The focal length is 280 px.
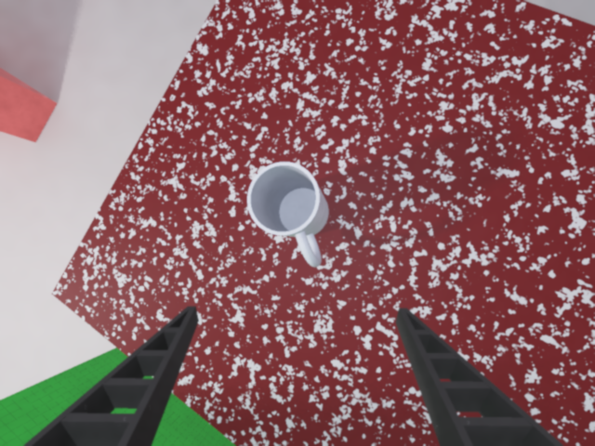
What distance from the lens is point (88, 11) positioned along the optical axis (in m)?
1.244

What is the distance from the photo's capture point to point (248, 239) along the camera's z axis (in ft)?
1.229

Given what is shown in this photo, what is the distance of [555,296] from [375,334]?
19.9 cm

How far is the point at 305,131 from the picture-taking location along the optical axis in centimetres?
37.0

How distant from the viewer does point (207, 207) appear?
38.8cm

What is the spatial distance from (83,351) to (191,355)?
109.8 cm

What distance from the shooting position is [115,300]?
405 mm

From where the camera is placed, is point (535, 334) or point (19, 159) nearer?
point (535, 334)

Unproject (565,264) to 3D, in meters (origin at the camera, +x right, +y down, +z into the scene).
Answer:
(0.294, 0.045, 0.307)

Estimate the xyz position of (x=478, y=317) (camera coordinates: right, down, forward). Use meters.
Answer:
(0.206, 0.107, 0.319)

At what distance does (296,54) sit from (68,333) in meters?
1.393

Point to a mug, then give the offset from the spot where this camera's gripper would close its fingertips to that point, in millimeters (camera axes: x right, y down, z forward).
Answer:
(289, 205), offset (-10, -63, 239)

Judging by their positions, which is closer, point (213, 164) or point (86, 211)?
point (213, 164)

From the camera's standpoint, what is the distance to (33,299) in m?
1.191

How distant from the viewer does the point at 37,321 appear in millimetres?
1180

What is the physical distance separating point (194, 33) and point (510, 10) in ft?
3.832

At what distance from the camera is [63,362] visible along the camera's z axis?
1.143 m
